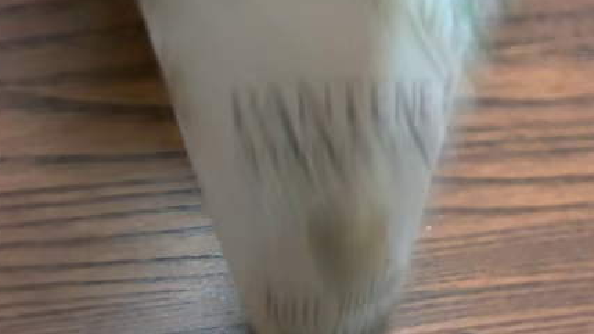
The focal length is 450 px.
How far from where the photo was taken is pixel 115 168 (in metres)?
0.109

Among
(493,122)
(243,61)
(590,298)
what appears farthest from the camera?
(590,298)

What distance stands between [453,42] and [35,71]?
89 mm

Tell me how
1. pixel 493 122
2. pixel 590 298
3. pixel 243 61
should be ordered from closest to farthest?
pixel 243 61, pixel 493 122, pixel 590 298

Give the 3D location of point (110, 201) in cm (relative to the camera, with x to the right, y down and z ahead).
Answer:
(-4.5, 0.9, 11.2)

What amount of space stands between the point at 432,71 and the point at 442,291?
0.230 feet

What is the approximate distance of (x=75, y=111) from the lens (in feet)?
0.338

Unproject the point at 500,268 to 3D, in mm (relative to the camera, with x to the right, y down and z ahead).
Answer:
(63, 31, 132)

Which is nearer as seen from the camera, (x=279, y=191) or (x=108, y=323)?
(x=279, y=191)

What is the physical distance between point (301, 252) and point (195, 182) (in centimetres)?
3.1

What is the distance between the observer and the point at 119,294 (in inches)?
4.87

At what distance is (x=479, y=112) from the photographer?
111 mm

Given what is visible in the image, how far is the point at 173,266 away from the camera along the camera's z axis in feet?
0.398

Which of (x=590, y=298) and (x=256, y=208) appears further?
(x=590, y=298)

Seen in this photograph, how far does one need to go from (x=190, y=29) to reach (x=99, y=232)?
0.057 metres

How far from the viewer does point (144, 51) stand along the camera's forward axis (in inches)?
3.91

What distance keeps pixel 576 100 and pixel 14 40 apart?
0.130m

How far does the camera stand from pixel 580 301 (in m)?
0.141

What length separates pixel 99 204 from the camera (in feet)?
0.369

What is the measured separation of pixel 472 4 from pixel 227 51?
5.4 cm

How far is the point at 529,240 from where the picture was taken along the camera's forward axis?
0.422ft

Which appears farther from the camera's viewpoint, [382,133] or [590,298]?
[590,298]

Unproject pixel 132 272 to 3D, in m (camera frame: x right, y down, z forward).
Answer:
(-0.043, 0.028, 0.121)
